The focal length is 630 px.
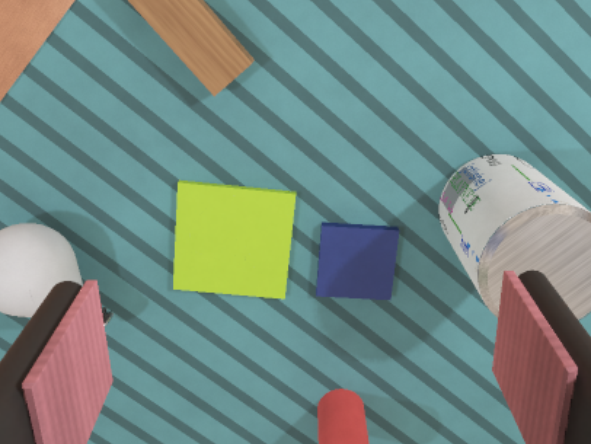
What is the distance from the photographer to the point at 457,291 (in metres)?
0.450

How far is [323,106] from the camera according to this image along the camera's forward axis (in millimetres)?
404

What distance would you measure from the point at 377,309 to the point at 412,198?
87 mm

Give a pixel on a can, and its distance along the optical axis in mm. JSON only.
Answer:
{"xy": [526, 232], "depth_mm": 315}

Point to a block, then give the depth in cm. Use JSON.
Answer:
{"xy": [182, 19], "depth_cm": 36.8}

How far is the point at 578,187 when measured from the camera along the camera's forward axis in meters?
0.421

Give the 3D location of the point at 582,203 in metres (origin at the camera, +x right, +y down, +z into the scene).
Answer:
(0.198, -0.013, 0.425)

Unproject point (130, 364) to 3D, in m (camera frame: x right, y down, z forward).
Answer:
(-0.120, 0.104, 0.473)

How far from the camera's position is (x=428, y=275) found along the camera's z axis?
445mm

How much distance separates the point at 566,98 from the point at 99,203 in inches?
12.45

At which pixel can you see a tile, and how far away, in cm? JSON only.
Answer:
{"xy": [232, 239], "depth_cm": 43.1}

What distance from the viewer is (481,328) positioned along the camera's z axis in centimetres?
46.0

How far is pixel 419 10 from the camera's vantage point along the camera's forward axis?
0.382m

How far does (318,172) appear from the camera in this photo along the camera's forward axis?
1.377 feet

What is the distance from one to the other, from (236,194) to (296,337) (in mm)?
118

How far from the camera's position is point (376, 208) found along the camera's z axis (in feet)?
1.405

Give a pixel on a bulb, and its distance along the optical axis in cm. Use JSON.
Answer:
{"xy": [25, 268], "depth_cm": 38.7}

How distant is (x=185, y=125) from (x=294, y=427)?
0.245 m
